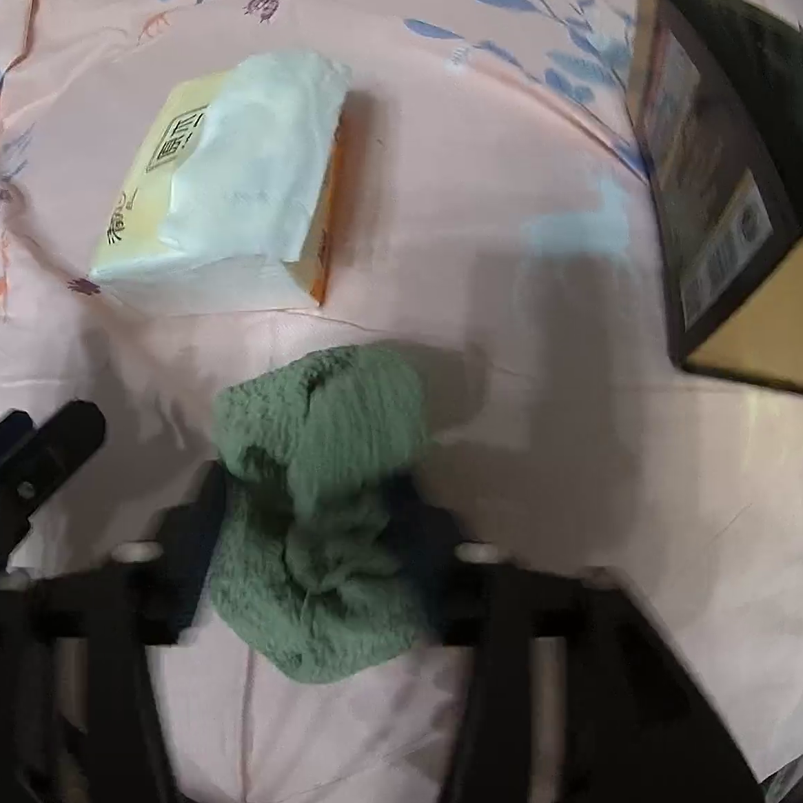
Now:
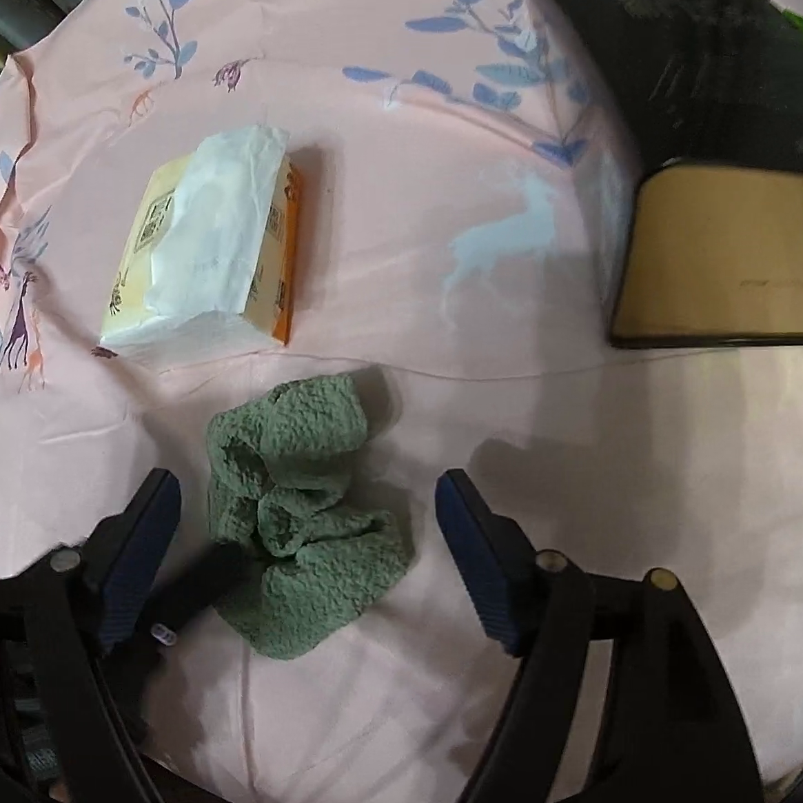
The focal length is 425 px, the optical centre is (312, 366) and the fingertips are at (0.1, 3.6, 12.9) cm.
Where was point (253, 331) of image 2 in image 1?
[290, 284]
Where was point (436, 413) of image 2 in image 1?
[499, 413]
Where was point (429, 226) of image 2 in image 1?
[497, 204]
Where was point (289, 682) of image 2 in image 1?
[302, 698]
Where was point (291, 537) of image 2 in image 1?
[335, 564]
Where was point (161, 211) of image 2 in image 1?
[188, 128]
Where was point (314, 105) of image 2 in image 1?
[368, 51]
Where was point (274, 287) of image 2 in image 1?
[317, 237]
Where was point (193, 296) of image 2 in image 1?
[230, 231]
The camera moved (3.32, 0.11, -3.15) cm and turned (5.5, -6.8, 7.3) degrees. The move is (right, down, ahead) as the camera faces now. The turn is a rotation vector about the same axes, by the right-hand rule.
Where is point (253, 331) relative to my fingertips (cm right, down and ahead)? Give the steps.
Match in image 1: (290, 284)
Lens distortion: small
Corrected for the turn = (290, 284) rotated by (-5.5, 6.8, -7.3) degrees = (333, 326)
Disparity in x = 333 - 253 = 80 px
Pixels from centre = 333 - 312 = 21 px
Depth = (focal length * move right - pixels from centre * move ahead) / disparity = (425 * 3.32 - 21 * (-3.15)) / 80 = (1411 - (-66.15)) / 80 = 1477.15 / 80 = 18.5 cm
Right of the camera = (x - centre x) * depth / focal length = (253 - 312) * 18.5 / 425 = -2.6 cm
Down from the camera = (y - centre y) * depth / focal length = (331 - 366) * 18.5 / 425 = -1.5 cm
From the fingertips = (right, down, depth) - fingertips = (-2.6, -1.5, 18.5) - (0.1, 3.6, 12.9) = (-2.7, -5.1, 5.6) cm
Between the fingers? no
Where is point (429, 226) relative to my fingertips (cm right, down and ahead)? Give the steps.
Match in image 1: (497, 204)
Lens distortion: too large to triangulate
Depth by eye ~ 18.1 cm
Right of the camera ~ 5.3 cm
Down from the camera ~ -6.4 cm
From the fingertips = (right, down, depth) - fingertips = (5.3, -6.4, 18.1) - (0.1, 3.6, 12.9) = (5.2, -10.0, 5.2) cm
Between the fingers? no
